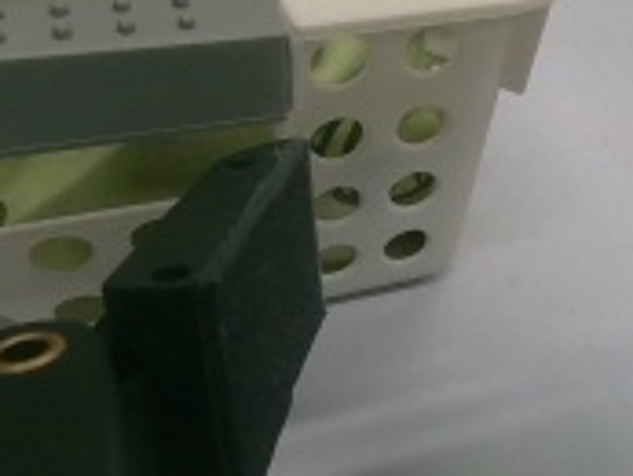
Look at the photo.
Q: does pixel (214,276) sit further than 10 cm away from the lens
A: No.
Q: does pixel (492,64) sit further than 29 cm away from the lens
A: No.
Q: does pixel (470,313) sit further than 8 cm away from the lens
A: Yes.
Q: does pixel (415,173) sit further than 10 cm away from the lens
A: Yes.
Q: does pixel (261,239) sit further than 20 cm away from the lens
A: No.
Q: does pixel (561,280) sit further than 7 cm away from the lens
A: Yes.
